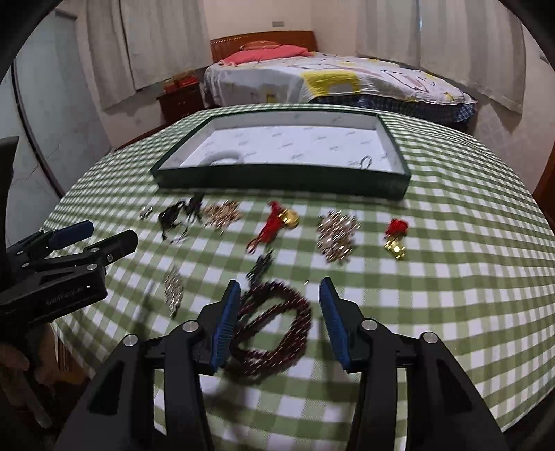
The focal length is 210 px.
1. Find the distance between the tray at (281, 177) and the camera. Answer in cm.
22.0
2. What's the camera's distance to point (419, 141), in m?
0.305
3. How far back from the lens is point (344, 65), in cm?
76.1
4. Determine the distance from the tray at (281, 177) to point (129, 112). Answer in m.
2.627
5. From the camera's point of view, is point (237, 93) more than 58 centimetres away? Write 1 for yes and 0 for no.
1
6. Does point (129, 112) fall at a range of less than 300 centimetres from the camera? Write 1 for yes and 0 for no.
1
